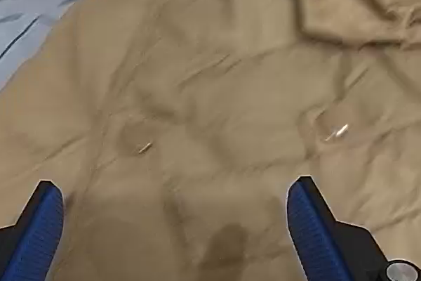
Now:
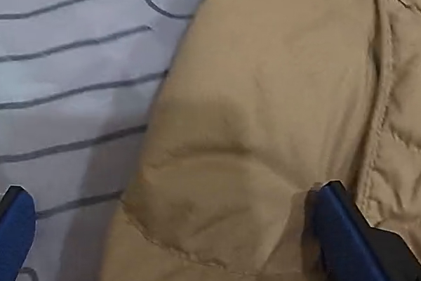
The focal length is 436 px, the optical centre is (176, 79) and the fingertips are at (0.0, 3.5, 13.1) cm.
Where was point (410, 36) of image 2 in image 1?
[106, 195]
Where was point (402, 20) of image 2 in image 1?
[107, 175]
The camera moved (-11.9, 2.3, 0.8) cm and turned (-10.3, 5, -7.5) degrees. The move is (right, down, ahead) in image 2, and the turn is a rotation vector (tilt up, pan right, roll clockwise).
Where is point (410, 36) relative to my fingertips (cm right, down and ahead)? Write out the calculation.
Match in image 1: (106, 195)
Lens distortion: too large to triangulate
Depth ≈ 14.0 cm
Right of the camera ≈ 8.4 cm
Down from the camera ≈ -1.5 cm
From the fingertips = (right, down, depth) - fingertips = (8.4, -1.5, 14.0) - (0.0, 3.5, 13.1) = (8.4, -5.0, 0.9) cm
Between the fingers? no
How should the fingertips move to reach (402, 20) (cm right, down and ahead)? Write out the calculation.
Match in image 1: (107, 175)
Lens distortion: too large to triangulate
Depth ≈ 14.3 cm
Right of the camera ≈ 8.3 cm
Down from the camera ≈ -2.2 cm
From the fingertips = (right, down, depth) - fingertips = (8.3, -2.2, 14.3) - (0.0, 3.5, 13.1) = (8.3, -5.7, 1.2) cm
Between the fingers? no
